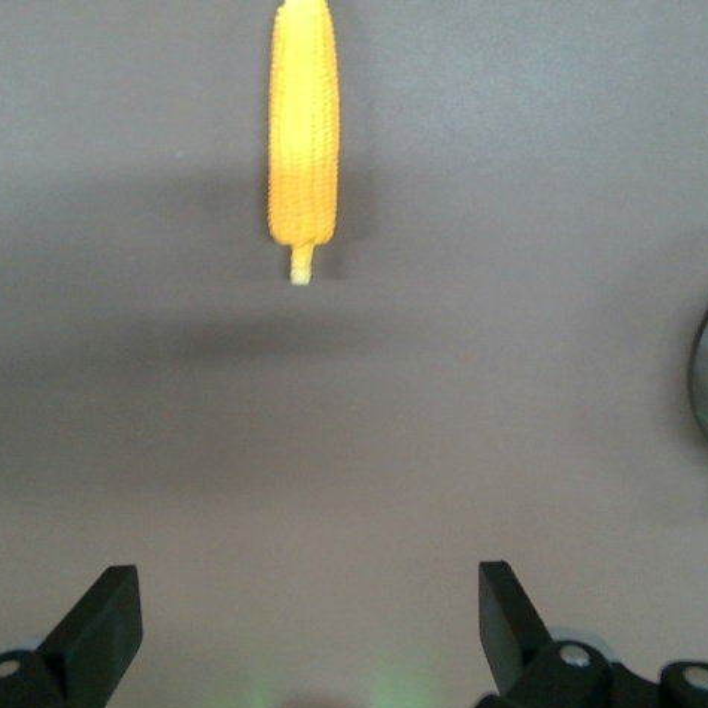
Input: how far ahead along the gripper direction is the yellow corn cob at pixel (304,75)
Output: 232 millimeters.
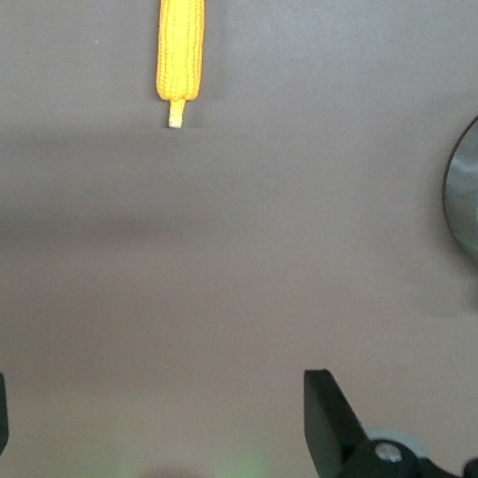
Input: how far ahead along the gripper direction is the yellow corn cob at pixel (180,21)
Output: 382 millimeters.
